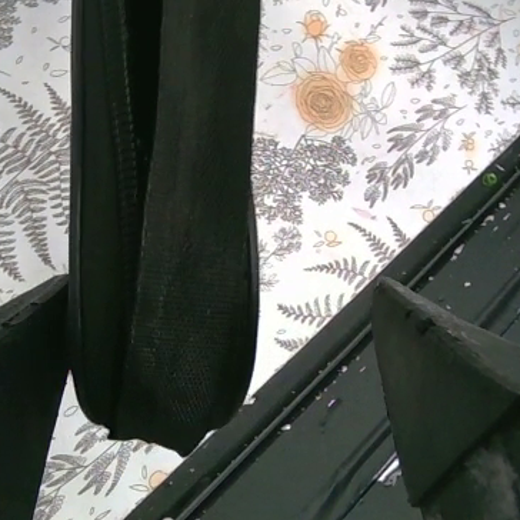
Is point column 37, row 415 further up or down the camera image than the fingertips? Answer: down
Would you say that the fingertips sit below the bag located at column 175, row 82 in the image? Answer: yes
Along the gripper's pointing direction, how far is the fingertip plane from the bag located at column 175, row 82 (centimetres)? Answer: 1 centimetre
